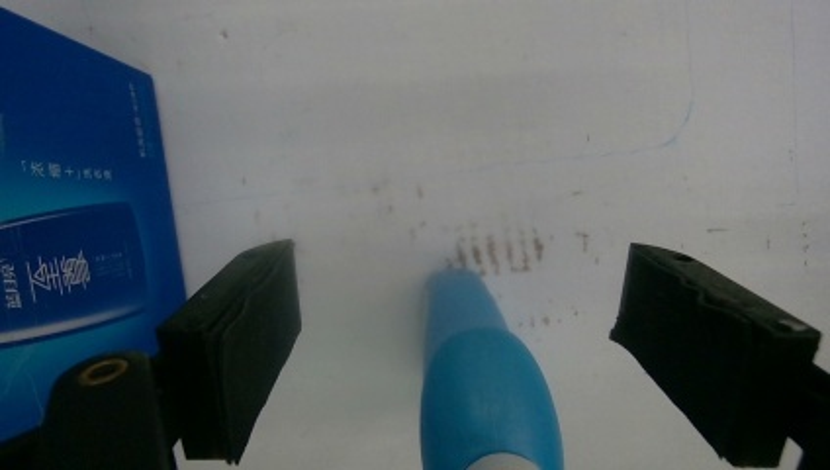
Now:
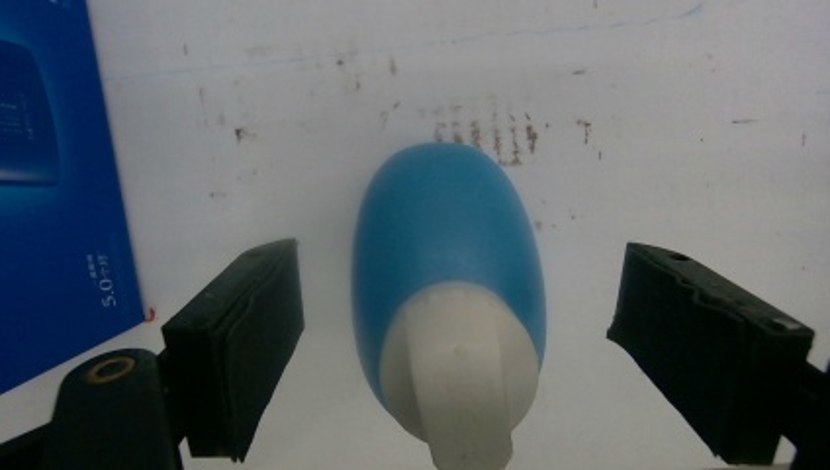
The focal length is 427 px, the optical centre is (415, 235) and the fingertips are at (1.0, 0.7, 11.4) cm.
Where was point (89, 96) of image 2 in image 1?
[165, 225]
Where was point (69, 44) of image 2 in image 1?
[152, 185]
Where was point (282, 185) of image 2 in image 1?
[326, 291]
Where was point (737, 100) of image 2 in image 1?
[709, 213]
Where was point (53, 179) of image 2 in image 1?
[144, 305]
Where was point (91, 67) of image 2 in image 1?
[166, 199]
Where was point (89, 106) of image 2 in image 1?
[165, 233]
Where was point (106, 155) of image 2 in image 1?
[177, 271]
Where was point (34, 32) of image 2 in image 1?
[132, 186]
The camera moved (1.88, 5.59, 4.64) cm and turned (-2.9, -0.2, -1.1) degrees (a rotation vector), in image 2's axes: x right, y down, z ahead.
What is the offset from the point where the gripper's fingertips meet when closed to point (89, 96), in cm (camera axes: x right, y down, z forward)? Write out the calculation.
In image 1: (165, 225)
Lens distortion: small
Without the rotation = (165, 225) rotated by (2.9, 0.2, 1.1) degrees = (167, 199)
Disparity in y = 199 - 96 = 103 px
Pixels from centre = 199 - 235 = -36 px
Depth = (focal length * move down - pixels from centre * move ahead) / disparity = (427 * 5.59 - (-36) * 4.64) / 103 = (2386.93 - (-167.04)) / 103 = 2553.97 / 103 = 24.8 cm
Right of the camera: about -19.2 cm
Down from the camera: about -8.2 cm
From the fingertips = (right, down, depth) - fingertips = (-19.2, -8.2, 24.8) - (1.0, 0.7, 11.4) = (-20.2, -8.9, 13.4) cm
Between the fingers? no
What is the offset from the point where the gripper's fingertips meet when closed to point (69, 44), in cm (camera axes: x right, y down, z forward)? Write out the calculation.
In image 1: (152, 185)
Lens distortion: small
Without the rotation = (152, 185) rotated by (2.9, 0.2, 1.1) degrees = (153, 158)
Disparity in y = 158 - 44 = 114 px
Pixels from centre = 158 - 235 = -77 px
Depth = (focal length * move down - pixels from centre * move ahead) / disparity = (427 * 5.59 - (-77) * 4.64) / 114 = (2386.93 - (-357.28)) / 114 = 2744.21 / 114 = 24.1 cm
Right of the camera: about -19.8 cm
Down from the camera: about -10.9 cm
From the fingertips = (right, down, depth) - fingertips = (-19.8, -10.9, 24.1) - (1.0, 0.7, 11.4) = (-20.8, -11.6, 12.7) cm
Between the fingers? no
